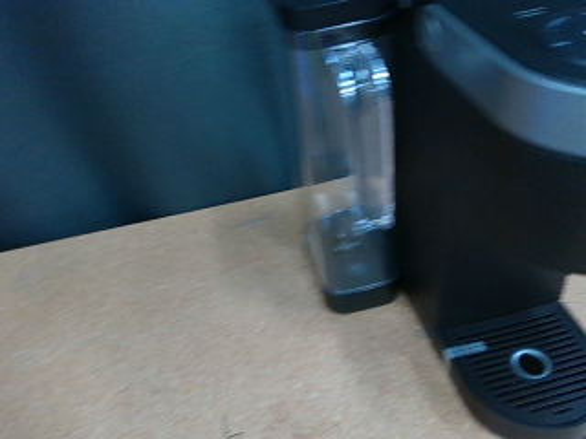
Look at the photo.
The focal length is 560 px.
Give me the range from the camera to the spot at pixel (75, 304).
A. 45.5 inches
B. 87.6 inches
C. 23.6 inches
C
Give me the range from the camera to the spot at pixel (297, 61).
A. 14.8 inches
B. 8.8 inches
A
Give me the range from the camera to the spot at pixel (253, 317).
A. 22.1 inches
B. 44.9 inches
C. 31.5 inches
A
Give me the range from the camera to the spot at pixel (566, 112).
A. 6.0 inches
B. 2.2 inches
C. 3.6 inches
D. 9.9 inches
D
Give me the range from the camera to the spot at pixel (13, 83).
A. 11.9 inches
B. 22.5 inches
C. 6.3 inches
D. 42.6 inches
B
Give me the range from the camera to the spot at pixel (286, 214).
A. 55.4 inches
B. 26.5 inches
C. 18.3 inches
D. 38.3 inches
B
